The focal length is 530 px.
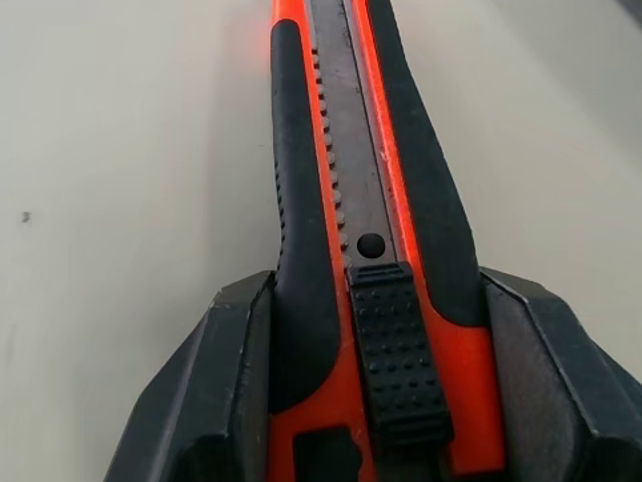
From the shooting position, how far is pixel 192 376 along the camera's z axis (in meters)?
0.065

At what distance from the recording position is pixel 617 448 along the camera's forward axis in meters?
0.058

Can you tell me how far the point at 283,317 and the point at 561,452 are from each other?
4.5 cm

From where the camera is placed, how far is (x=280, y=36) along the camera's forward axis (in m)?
0.121

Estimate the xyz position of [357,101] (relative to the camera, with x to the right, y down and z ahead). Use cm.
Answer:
(0.8, -3.0, 11.5)

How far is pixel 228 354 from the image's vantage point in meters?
0.068

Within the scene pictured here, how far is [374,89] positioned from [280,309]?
5.3 cm

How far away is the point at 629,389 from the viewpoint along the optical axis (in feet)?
0.207

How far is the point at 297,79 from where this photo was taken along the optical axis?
11.3 cm

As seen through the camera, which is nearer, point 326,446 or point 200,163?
point 326,446

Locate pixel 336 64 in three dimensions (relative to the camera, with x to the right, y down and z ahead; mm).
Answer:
(4, -40, 121)

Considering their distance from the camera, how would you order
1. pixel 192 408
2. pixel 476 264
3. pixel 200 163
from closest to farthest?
pixel 192 408 → pixel 476 264 → pixel 200 163

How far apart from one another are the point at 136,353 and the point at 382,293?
0.164ft

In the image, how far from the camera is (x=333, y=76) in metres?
0.118

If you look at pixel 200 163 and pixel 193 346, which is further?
pixel 200 163

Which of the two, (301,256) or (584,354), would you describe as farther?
(301,256)

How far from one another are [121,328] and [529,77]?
116 mm

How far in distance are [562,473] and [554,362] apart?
0.013 m

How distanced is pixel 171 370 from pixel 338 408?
0.085ft

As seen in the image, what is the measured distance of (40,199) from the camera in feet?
0.390

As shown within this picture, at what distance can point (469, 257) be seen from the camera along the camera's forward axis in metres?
0.090

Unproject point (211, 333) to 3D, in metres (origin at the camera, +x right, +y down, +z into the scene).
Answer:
(-0.015, 0.013, 0.072)

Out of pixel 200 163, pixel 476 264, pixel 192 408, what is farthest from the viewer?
pixel 200 163
